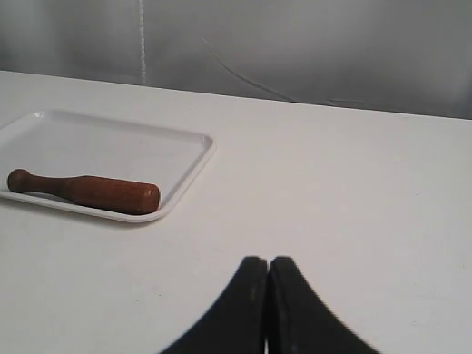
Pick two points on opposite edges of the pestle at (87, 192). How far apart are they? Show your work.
Real span ≈ 15.4 cm
Edges: (6, 182), (158, 201)
Span in the image = √((158 - 6)² + (201 - 182)²) = 153 px
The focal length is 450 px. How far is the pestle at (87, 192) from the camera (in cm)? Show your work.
Distance from the camera = focal length × real span / span in the image = 450 × 15.4 / 153 = 45.3 cm
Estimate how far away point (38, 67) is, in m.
0.83
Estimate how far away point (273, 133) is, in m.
0.62
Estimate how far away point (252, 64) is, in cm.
78.6
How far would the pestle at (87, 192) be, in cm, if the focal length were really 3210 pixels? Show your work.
Distance from the camera = focal length × real span / span in the image = 3210 × 15.4 / 153 = 323.1 cm
